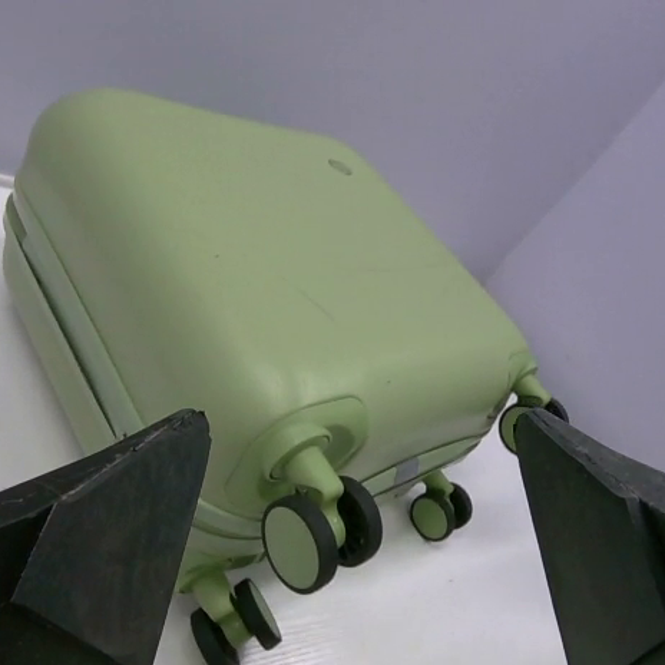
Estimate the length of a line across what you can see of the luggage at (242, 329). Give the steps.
Real span ≈ 36.6 cm
Endpoints: (74, 428), (421, 225)
Span in the image = sqrt((421 - 74)^2 + (428 - 225)^2) = 402 px
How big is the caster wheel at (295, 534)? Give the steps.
Real span ≈ 5.2 cm
Endpoints: (278, 500), (321, 586)
Span in the image = sqrt((321 - 278)^2 + (586 - 500)^2) = 96 px
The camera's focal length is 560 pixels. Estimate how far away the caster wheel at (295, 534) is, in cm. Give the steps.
Distance = focal length * real span / span in the image = 560 * 5.2 / 96 = 30.3 cm
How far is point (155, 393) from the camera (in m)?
0.350
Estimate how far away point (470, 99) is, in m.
0.827
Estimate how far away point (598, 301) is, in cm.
98.5
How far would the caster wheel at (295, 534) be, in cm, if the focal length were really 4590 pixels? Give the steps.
Distance = focal length * real span / span in the image = 4590 * 5.2 / 96 = 248.6 cm
